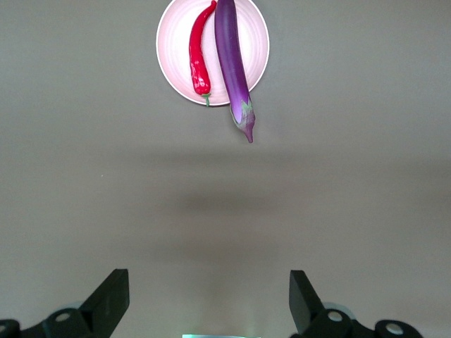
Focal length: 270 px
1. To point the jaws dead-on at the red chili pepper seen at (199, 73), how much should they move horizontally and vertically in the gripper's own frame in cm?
4.0 left, then 20.7 up
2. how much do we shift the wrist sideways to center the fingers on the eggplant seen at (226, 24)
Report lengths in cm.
0.8 right
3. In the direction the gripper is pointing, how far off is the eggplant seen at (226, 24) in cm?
30.0
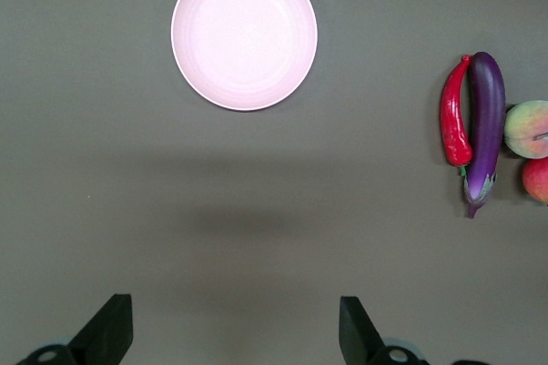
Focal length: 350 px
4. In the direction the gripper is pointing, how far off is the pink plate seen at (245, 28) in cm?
34.7
